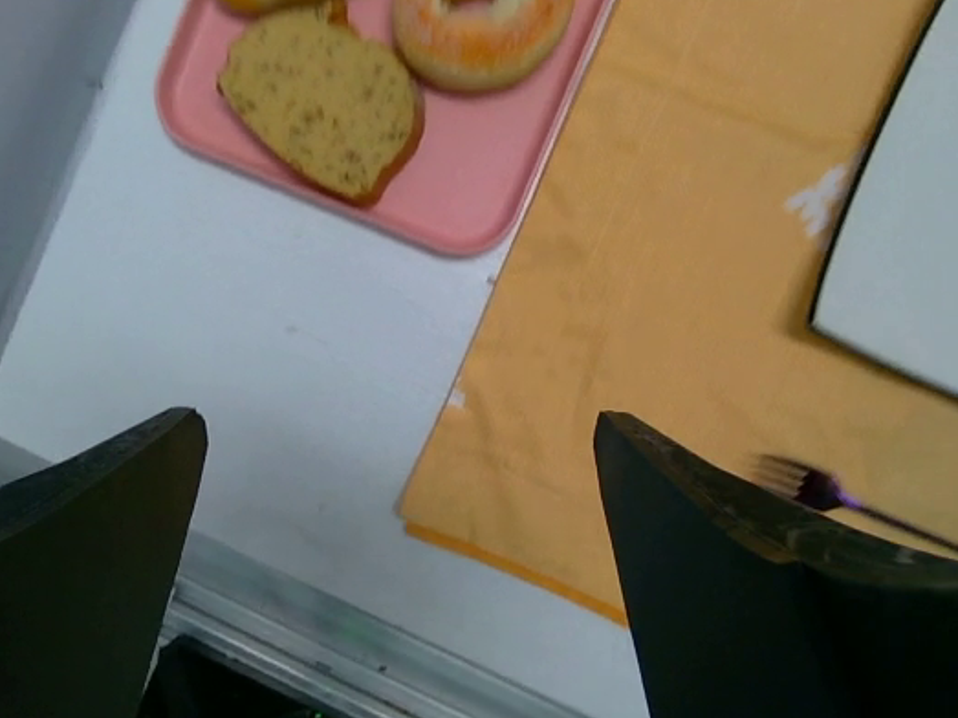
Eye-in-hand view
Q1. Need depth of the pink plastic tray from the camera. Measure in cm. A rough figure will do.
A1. 41 cm

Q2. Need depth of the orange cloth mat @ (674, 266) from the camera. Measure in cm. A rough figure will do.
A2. 40 cm

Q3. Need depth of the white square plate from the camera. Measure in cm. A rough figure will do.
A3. 38 cm

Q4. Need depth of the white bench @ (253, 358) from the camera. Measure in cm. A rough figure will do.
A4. 42 cm

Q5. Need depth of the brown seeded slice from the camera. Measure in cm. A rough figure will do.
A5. 39 cm

